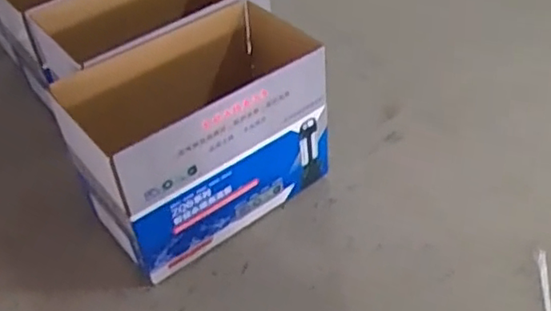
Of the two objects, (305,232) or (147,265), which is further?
(305,232)

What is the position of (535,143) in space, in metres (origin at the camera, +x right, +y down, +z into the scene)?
(0.477, -0.023, 1.161)

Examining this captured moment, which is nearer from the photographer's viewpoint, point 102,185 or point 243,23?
point 102,185

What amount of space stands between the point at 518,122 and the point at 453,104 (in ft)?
0.409

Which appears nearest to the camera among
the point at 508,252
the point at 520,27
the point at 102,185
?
the point at 102,185

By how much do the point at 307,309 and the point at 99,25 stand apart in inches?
23.83

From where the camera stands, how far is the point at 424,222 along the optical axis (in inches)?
42.27

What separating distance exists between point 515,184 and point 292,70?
0.460m

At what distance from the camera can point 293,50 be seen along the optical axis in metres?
1.156

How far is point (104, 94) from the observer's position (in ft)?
3.146

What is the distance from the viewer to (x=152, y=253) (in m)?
0.974

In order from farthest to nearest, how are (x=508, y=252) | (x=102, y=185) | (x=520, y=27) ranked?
1. (x=520, y=27)
2. (x=508, y=252)
3. (x=102, y=185)

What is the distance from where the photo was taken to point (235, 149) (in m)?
0.973

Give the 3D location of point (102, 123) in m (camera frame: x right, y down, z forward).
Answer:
(-0.269, -0.049, 0.959)

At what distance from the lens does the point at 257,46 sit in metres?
1.161

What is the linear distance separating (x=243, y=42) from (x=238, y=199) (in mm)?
297

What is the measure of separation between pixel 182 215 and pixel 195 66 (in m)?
0.276

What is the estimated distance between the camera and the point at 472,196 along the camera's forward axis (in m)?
1.106

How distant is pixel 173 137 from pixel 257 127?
15.4 centimetres

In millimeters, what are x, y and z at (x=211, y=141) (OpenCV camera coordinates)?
(-96, -21, 936)

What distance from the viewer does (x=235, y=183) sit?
102.0 cm

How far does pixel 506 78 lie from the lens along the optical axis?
1249mm

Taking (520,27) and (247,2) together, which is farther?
(520,27)
